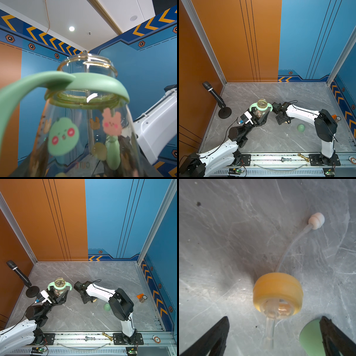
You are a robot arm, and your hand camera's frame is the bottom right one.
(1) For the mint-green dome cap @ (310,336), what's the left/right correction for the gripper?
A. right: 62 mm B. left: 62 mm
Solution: A. right: 62 mm
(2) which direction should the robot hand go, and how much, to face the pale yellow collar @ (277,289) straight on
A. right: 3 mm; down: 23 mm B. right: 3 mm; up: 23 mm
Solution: B. right: 3 mm; up: 23 mm
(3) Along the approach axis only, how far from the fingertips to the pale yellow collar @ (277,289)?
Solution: 18 mm
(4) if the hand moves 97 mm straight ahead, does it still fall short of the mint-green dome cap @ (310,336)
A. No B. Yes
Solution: A. No
